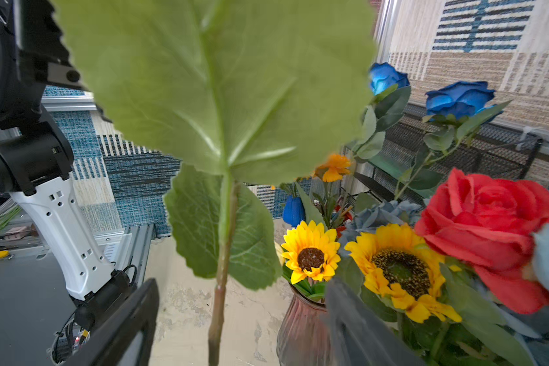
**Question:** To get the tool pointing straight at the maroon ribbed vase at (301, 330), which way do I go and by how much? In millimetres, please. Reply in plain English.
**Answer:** About 93 millimetres right and 286 millimetres down.

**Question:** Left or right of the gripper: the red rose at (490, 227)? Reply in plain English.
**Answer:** That's right.

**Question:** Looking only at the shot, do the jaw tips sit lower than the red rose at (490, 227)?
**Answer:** Yes.

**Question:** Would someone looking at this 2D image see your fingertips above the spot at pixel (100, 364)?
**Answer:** Yes.

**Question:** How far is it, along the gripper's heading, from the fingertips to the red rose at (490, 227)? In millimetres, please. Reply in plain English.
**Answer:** 47 millimetres more.

